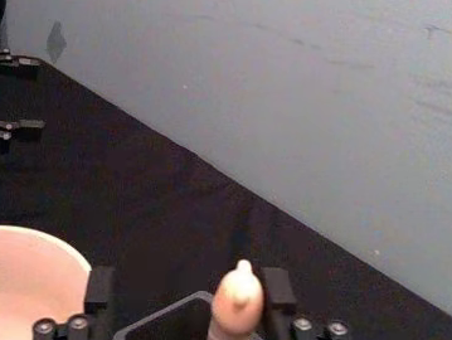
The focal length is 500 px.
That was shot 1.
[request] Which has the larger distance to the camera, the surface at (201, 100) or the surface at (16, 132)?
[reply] Of the surface at (201, 100) and the surface at (16, 132), the camera is farther from the surface at (201, 100).
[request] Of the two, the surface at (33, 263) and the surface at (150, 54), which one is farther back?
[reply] Of the surface at (33, 263) and the surface at (150, 54), the one with the larger depth is the surface at (150, 54).
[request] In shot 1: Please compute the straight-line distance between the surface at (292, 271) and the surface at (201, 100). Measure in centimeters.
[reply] Going straight from the surface at (292, 271) to the surface at (201, 100) covers 24.5 centimetres.
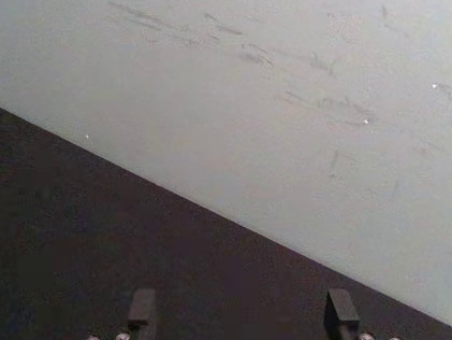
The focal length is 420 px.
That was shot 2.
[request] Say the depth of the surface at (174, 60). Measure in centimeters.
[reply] The camera is separated from the surface at (174, 60) by 41.4 centimetres.
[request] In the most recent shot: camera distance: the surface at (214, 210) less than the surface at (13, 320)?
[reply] No.
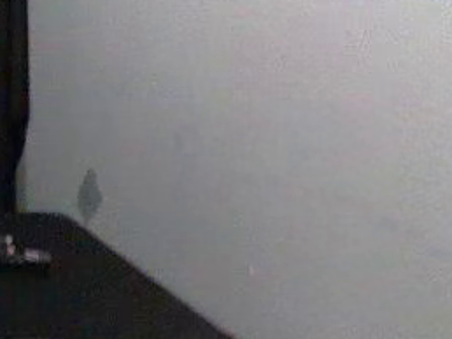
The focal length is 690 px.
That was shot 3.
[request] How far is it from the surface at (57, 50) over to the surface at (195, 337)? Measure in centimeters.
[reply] The surface at (195, 337) lies at a distance from the surface at (57, 50) of about 48.0 centimetres.
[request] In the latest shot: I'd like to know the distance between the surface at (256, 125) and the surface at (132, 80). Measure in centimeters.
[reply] The straight-line distance between the surface at (256, 125) and the surface at (132, 80) is 22.8 centimetres.
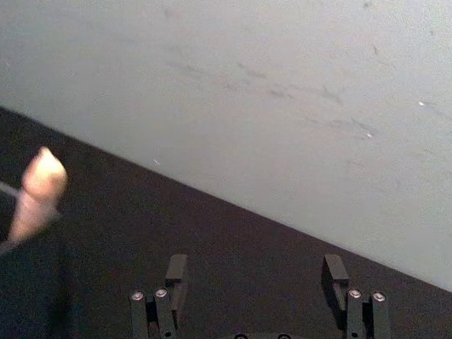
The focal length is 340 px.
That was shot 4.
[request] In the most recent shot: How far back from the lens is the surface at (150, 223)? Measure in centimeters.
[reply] The z-distance from the camera to the surface at (150, 223) is 39.6 centimetres.
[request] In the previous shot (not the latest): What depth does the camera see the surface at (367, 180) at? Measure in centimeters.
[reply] From where the picture was taken, the surface at (367, 180) is about 53.4 centimetres away.
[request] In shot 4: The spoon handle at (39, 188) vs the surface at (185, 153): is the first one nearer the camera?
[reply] Yes.
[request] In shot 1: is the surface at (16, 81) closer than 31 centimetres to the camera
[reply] No.
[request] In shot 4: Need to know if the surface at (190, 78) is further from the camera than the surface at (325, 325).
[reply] Yes.
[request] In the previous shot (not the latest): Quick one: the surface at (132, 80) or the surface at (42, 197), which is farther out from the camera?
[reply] Of the surface at (42, 197) and the surface at (132, 80), the more distant from the viewpoint is the surface at (42, 197).
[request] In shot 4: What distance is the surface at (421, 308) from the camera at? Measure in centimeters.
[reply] The surface at (421, 308) sits 36.7 centimetres from the camera.
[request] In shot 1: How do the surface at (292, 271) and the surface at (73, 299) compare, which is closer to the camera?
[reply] Weighing the surface at (292, 271) against the surface at (73, 299) for camera distance, the nearer is the surface at (73, 299).
